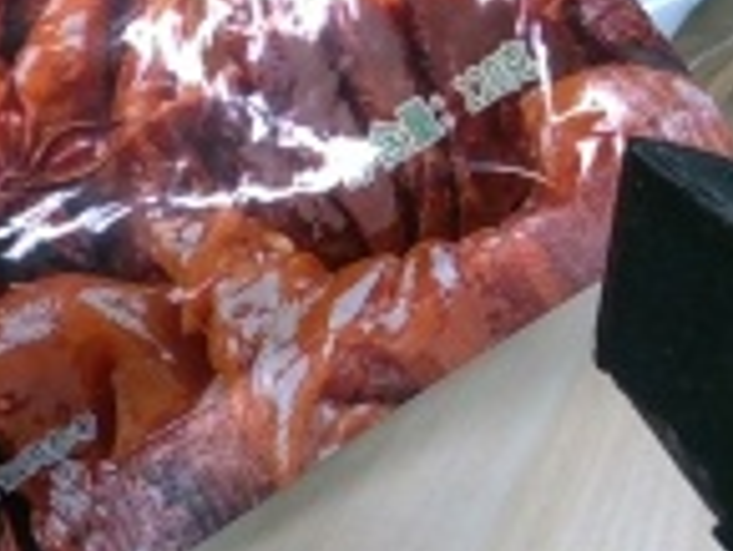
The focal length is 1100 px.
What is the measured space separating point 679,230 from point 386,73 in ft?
0.27

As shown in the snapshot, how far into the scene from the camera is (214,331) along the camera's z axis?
158mm

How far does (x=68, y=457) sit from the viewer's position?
0.15 metres

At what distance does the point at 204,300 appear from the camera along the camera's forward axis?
0.16 m

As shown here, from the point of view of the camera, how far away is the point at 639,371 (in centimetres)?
10.5

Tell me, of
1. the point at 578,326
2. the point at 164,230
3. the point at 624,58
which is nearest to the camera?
the point at 164,230

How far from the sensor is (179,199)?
0.16 m

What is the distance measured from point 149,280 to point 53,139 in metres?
0.03

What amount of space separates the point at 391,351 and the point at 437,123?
1.40 inches

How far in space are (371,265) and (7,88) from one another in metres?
0.06

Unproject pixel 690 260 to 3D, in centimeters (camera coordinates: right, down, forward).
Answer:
(2.6, -0.2, 9.6)

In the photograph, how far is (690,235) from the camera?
0.312ft

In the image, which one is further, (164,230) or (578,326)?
(578,326)

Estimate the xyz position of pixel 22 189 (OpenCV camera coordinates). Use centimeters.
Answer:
(-4.9, -1.2, 15.1)

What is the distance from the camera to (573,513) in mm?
188

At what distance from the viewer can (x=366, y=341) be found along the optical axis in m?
0.17

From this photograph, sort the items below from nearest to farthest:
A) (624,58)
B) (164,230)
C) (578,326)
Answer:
(164,230) → (624,58) → (578,326)

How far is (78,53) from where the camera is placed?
0.16m

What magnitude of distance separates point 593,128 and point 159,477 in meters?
0.08

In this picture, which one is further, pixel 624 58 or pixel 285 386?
pixel 624 58

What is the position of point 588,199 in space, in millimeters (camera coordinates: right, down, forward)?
(33, -12, 176)

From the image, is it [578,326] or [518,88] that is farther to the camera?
[578,326]
